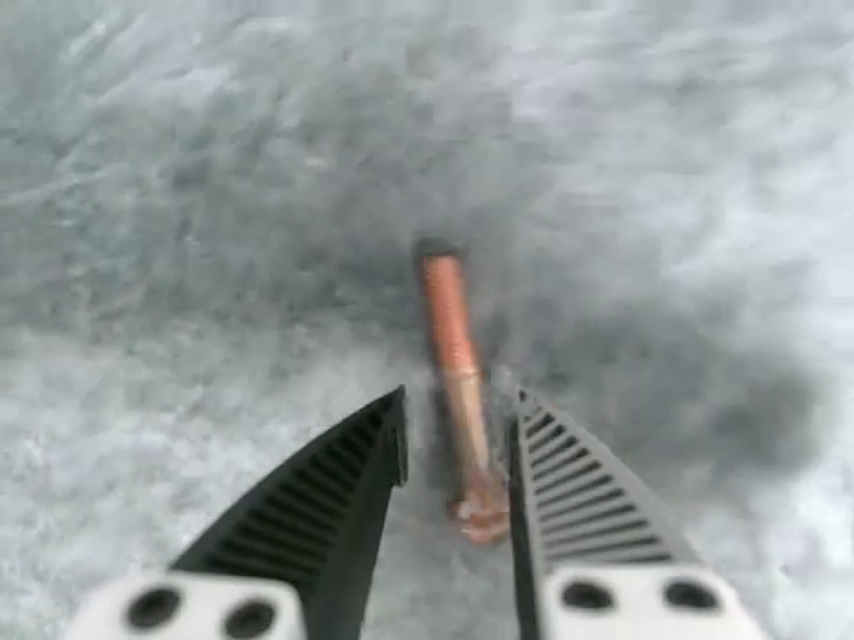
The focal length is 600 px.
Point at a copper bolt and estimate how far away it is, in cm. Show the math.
Location: (482, 512)
Opposite edges: (449, 255), (483, 543)
Size in the image = √((483 − 449)² + (543 − 255)²) = 290 px
Physical size ≈ 7.6 cm
Distance from the camera = focal length × physical size / size in the image = 600 × 7.6 / 290 = 15.7 cm
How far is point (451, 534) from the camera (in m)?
0.159
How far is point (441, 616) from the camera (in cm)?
16.4
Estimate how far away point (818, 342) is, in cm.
15.4
